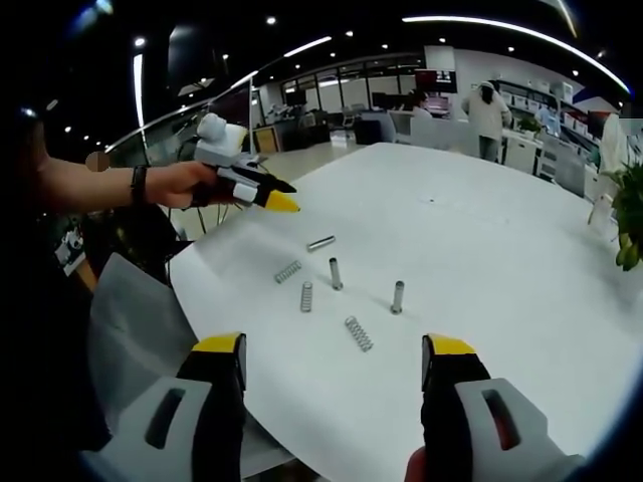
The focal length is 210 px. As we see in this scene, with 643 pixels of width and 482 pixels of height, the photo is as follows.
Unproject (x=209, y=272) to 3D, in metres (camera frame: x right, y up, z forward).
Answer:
(-0.264, -0.060, 0.413)

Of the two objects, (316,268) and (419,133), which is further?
(419,133)

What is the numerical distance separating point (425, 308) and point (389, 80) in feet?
19.353

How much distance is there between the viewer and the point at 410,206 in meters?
0.501

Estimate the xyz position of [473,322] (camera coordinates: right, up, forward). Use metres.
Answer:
(0.204, -0.110, 0.237)

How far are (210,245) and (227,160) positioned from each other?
318mm

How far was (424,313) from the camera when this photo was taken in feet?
0.886

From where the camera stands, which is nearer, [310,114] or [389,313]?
[389,313]

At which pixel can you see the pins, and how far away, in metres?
(336, 273), 0.313 metres

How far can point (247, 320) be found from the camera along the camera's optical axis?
30.5 cm

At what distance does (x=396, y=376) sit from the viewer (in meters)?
0.210

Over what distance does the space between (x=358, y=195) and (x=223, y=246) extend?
1.270ft

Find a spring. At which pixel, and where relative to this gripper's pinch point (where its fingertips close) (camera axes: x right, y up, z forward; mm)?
[358, 333], offset (33, -55, 136)

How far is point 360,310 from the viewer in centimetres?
29.5

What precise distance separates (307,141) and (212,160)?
16.595ft

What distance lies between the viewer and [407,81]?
3.862 metres

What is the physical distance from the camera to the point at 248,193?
10.72 inches

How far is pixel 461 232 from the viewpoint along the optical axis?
393 millimetres

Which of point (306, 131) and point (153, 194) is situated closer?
point (153, 194)
